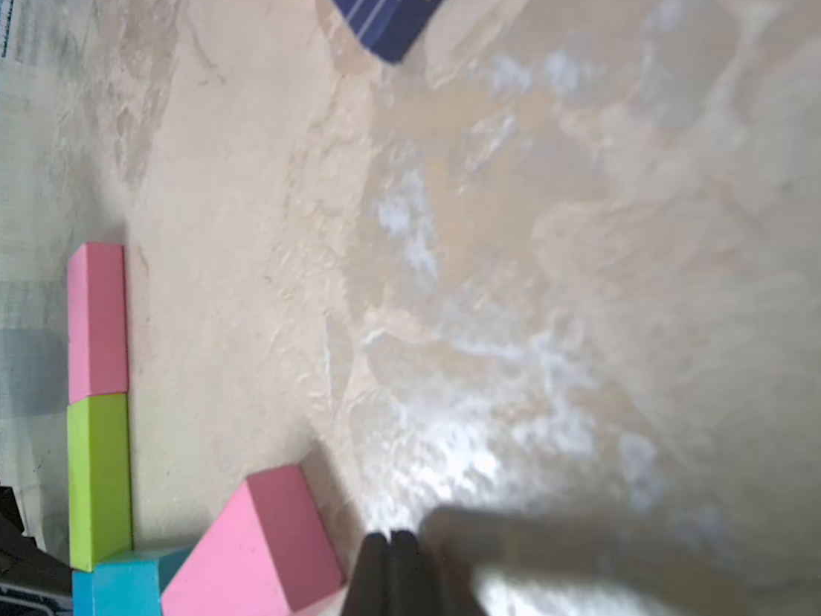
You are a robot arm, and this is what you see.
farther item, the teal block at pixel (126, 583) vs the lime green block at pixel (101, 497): The lime green block
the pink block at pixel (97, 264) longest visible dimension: 60 mm
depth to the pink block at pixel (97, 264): 212 mm
